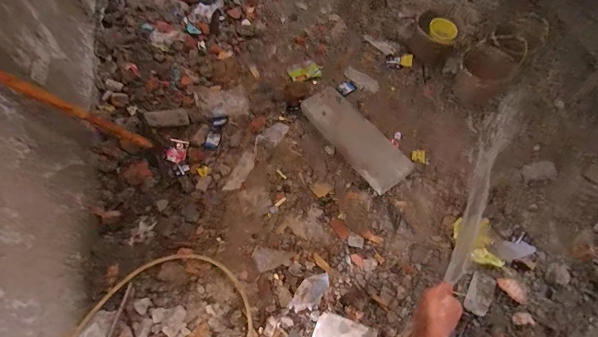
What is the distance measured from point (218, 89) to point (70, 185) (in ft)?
2.760

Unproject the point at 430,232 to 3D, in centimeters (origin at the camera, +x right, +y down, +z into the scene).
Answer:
(54.6, 26.4, 137.7)

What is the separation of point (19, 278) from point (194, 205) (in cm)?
64.5

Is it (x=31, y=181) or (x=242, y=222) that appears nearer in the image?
(x=31, y=181)

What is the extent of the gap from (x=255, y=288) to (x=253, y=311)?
0.082 metres

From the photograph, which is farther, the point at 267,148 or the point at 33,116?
the point at 267,148

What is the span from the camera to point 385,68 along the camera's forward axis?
184.9 centimetres

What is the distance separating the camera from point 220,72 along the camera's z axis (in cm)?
186.3

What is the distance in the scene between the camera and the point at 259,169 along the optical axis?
5.129 ft

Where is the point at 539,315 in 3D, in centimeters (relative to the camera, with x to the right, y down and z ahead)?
(89.6, 54.4, 123.4)

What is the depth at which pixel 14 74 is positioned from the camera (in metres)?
1.041

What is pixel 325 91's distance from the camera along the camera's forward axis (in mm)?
1662

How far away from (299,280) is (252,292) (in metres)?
0.187

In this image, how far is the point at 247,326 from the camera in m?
1.228

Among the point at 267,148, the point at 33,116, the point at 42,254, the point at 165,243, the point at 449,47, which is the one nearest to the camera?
the point at 42,254

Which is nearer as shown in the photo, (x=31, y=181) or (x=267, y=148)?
(x=31, y=181)

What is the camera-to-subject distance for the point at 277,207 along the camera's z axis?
1.456m

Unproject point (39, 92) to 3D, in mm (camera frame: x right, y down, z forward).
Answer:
(-893, -262, 1140)

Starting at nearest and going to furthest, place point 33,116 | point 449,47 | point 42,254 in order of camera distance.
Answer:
point 42,254
point 33,116
point 449,47

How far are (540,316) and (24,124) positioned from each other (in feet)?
6.453

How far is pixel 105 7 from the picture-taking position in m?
2.035

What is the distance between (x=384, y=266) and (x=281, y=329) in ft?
1.521

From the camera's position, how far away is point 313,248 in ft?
4.498
